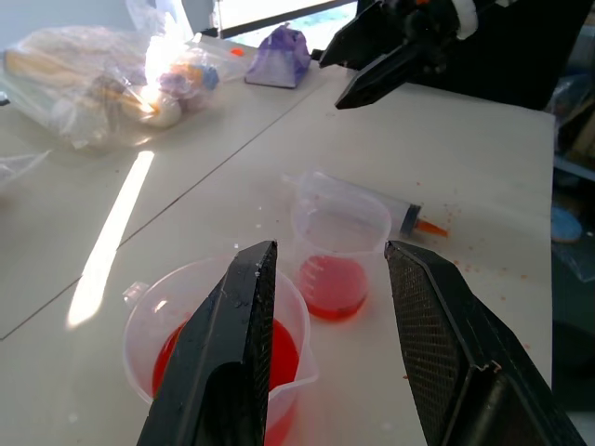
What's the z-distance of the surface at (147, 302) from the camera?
around 21.5 cm

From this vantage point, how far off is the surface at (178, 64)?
around 54.5 cm

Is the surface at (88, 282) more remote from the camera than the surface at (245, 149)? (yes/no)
no

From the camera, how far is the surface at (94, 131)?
around 46.8 cm

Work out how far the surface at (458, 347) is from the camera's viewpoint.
around 6.2 cm

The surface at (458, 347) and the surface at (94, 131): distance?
around 51.6 cm

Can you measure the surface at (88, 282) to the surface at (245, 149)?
around 26.3 cm

